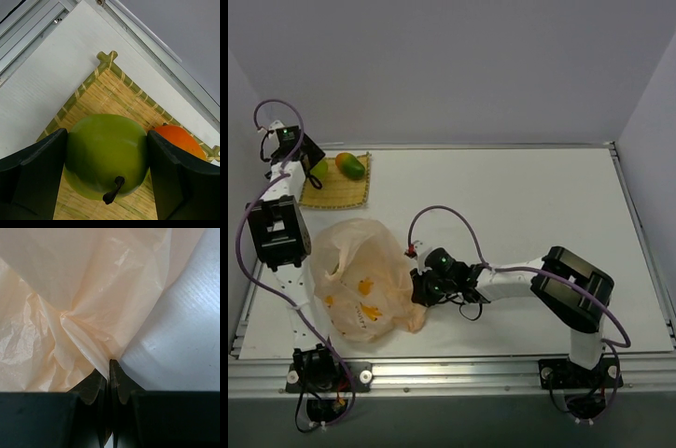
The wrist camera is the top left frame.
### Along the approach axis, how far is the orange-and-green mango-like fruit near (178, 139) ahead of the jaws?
about 1.8 centimetres

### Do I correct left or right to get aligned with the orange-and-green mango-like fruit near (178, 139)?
right

